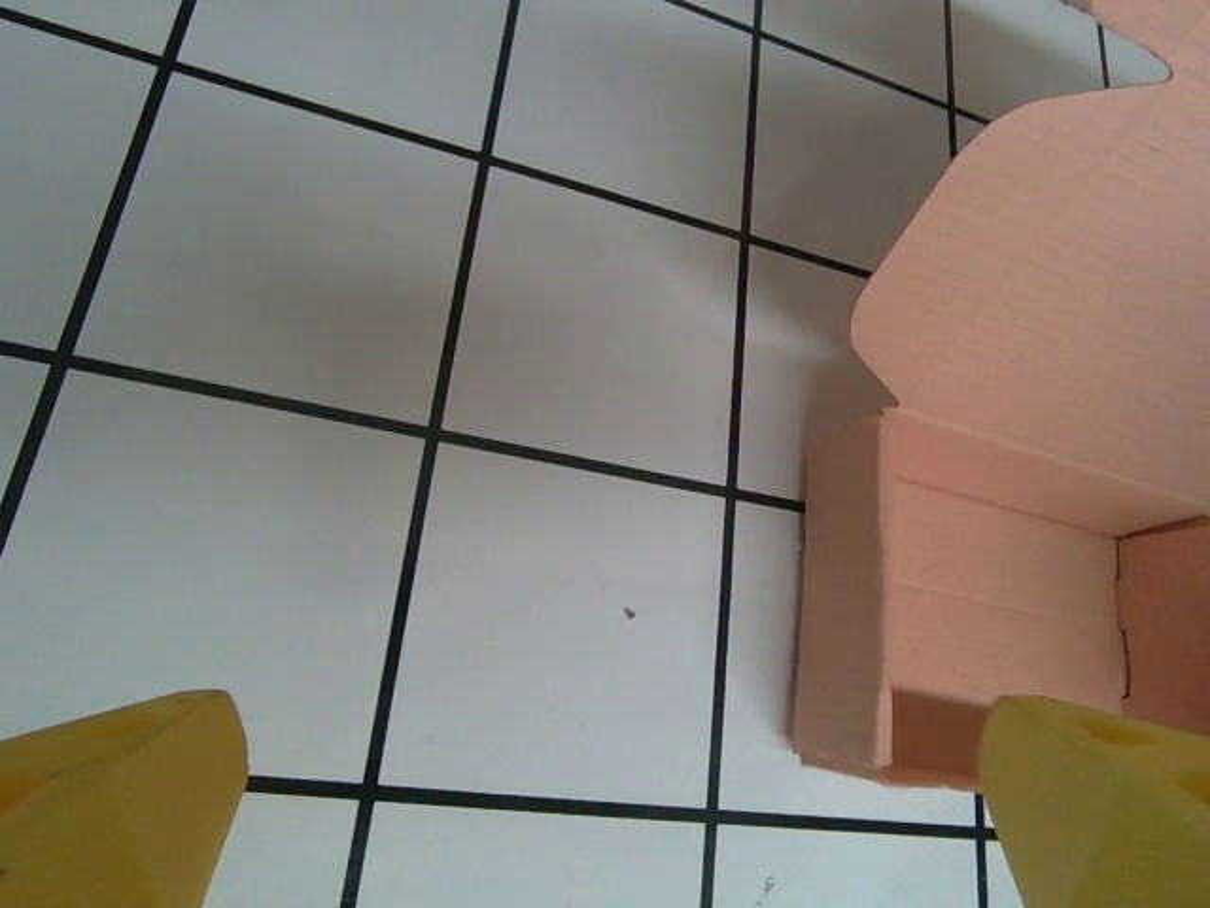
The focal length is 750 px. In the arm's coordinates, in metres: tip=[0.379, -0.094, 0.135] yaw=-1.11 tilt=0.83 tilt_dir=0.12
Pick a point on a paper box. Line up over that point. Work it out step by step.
Paper box: at (1031, 322)
Going straight down, the gripper lands at: (455, 709)
Gap right in the picture ~ 0.143 m
Gap up in the picture ~ 0.103 m
Picture right, in the arm's axes = (cos(yaw), sin(yaw)) = (cos(-1.11), sin(-1.11)) = (0.445, -0.896)
Picture up, in the arm's axes = (-sin(yaw), cos(yaw)) = (0.896, 0.445)
Move = gap right * picture right + gap up * picture up = 0.143 * (0.445, -0.896) + 0.103 * (0.896, 0.445) = (0.156, -0.082) m
Target = tip + move = (0.379, -0.094) + (0.156, -0.082) = (0.535, -0.176) m
Distance to move = sqrt(0.156**2 + (-0.082)**2) = 0.176 m
Lined up already (within 0.02 m)? 0.176 >= 0.02, so no
